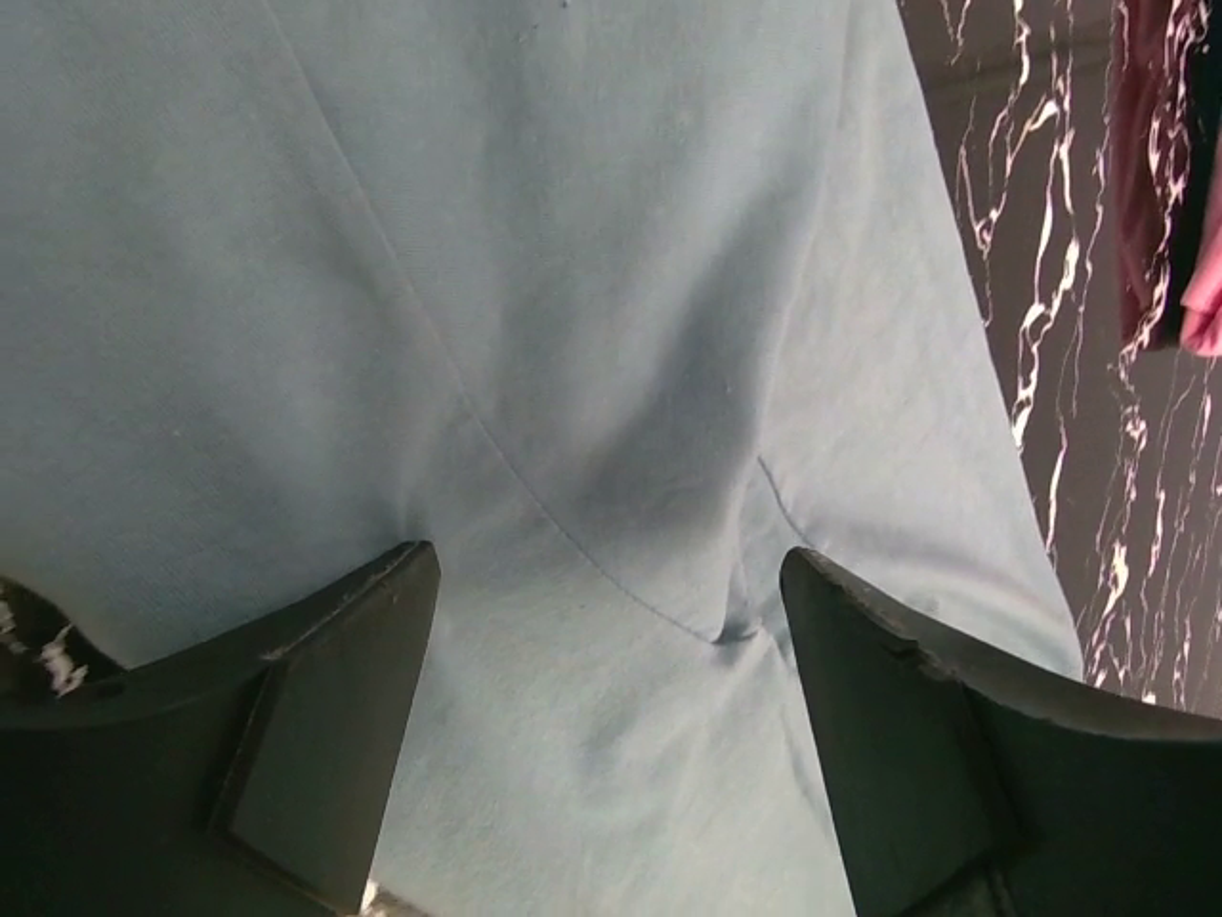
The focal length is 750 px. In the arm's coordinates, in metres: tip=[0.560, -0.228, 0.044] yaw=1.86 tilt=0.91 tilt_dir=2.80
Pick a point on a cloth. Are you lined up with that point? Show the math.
Cloth: at (573, 287)
Where the gripper would land, going straight down: (550, 540)
Gap right in the image: about 0.003 m
Gap up in the image: about 0.055 m
Image right, in the arm's axes = (cos(yaw), sin(yaw)) = (cos(1.86), sin(1.86)) = (-0.285, 0.958)
Image up, in the arm's axes = (-sin(yaw), cos(yaw)) = (-0.958, -0.285)
Move = gap right * image right + gap up * image up = 0.003 * (-0.285, 0.958) + 0.055 * (-0.958, -0.285) = (-0.054, -0.013) m
Goal = tip + move = (0.560, -0.228) + (-0.054, -0.013) = (0.506, -0.241) m
Distance to move = sqrt((-0.054)^2 + (-0.013)^2) = 0.056 m
Lined up (within 0.02 m)? 0.056 >= 0.02, so no
